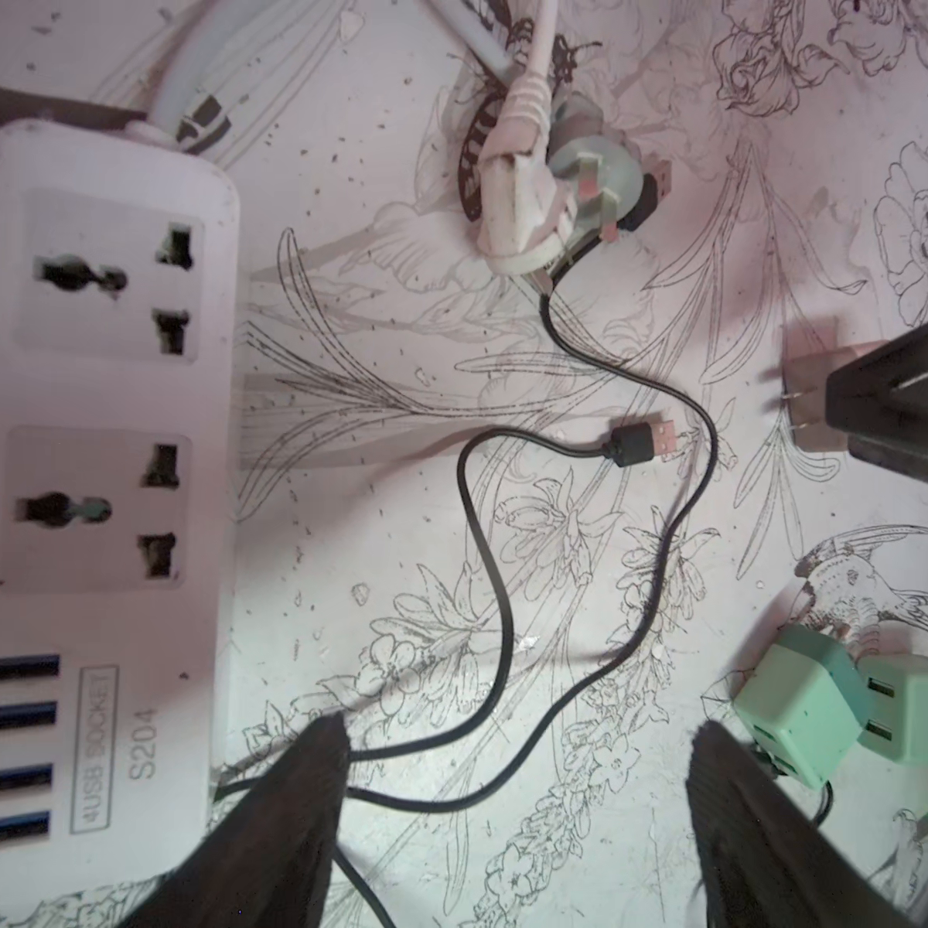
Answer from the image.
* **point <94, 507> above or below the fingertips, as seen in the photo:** Above
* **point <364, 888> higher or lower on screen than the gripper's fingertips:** Lower
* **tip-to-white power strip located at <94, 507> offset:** Left by 95 mm / up by 26 mm / forward by 37 mm
